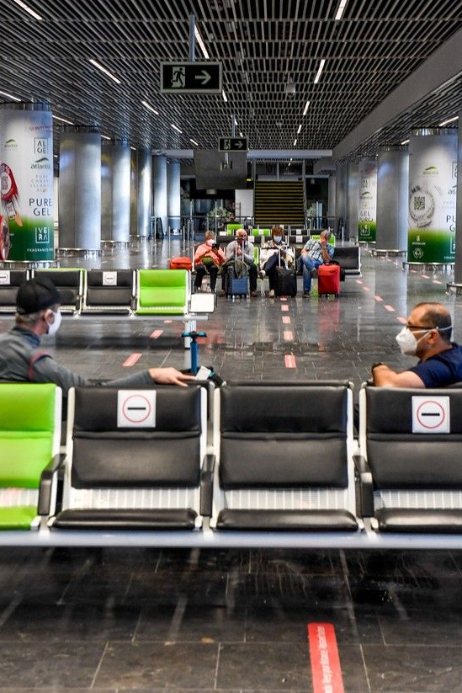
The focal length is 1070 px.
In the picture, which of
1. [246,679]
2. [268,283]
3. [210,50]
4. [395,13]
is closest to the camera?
[246,679]

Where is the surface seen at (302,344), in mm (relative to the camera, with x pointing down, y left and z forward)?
(-23, -972, 14529)

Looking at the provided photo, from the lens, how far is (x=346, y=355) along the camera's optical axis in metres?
13.5

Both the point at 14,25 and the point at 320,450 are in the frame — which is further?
the point at 14,25

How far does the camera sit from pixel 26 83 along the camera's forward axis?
25.8 metres

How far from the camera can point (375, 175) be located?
1915 inches

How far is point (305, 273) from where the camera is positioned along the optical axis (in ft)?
73.4

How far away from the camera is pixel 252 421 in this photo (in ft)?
16.8

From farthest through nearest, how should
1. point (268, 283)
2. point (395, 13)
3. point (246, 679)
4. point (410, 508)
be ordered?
point (268, 283), point (395, 13), point (410, 508), point (246, 679)

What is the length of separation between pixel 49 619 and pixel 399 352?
9585 millimetres

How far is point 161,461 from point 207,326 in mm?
11532

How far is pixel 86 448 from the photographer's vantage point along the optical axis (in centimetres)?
512

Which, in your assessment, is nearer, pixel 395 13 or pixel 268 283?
pixel 395 13

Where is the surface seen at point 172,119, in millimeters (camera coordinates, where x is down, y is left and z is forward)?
(-7847, 2034, 37011)

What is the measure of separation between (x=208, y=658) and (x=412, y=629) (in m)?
0.94

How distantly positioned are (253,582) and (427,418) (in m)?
1.17

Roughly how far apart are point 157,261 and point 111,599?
29849 mm

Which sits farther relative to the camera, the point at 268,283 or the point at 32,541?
the point at 268,283

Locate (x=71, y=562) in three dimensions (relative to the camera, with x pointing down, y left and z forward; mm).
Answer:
(1112, 818, 5494)

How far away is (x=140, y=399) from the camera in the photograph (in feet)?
16.7

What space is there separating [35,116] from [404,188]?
16492 mm

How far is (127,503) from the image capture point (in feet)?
16.8

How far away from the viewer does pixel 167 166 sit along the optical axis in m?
72.9
